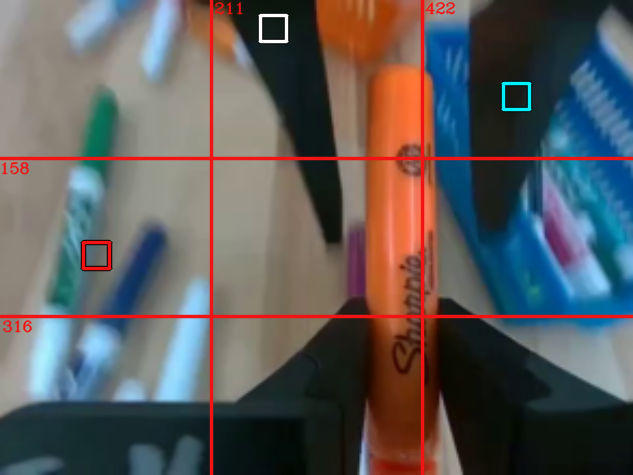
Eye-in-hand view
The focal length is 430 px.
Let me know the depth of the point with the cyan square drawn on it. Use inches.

4.0in

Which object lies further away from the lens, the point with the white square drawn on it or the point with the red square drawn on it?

the point with the red square drawn on it

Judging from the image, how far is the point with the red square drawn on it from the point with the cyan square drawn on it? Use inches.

6.6in

